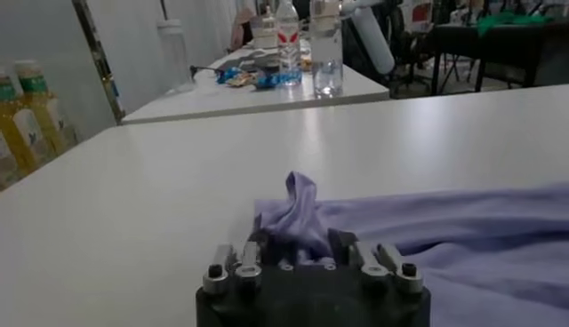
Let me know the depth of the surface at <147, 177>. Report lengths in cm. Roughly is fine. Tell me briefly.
The depth of the surface at <147, 177> is 37 centimetres.
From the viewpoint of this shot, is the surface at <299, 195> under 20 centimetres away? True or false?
false
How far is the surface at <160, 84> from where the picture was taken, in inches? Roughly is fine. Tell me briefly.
The surface at <160, 84> appears at a camera distance of 97 inches.
